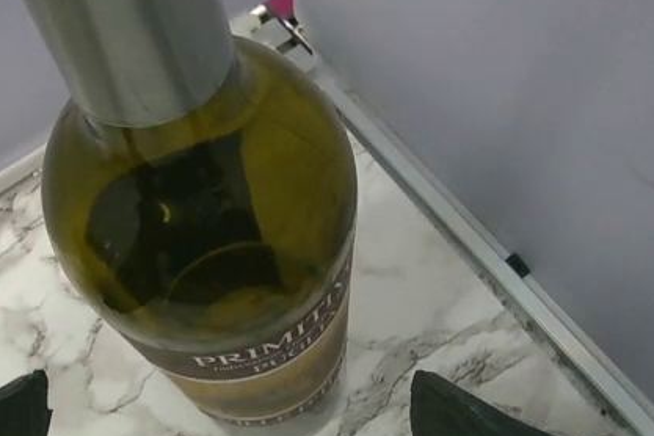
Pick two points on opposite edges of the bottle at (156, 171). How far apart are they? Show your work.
Real size ≈ 6.6 cm
Endpoints: (43, 194), (344, 134)
Size in the image = √((344 - 43)² + (194 - 134)²) = 307 px
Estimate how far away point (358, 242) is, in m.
0.334
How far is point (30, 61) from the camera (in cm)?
34.4
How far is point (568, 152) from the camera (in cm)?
27.5
